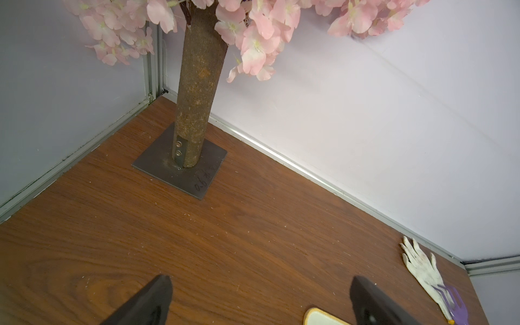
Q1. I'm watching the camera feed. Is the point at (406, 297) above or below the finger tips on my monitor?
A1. The point at (406, 297) appears below the finger tips in the frame.

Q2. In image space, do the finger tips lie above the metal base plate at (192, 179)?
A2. No.

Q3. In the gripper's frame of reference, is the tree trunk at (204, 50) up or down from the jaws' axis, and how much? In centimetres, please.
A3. It's 11.3 centimetres up.

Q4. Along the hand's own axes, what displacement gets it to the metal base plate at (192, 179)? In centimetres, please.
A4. Move 14.1 centimetres to the left, 9.2 centimetres down and 27.0 centimetres forward.

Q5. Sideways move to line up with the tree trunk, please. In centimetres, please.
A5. Best guess: 6.5 centimetres to the left.

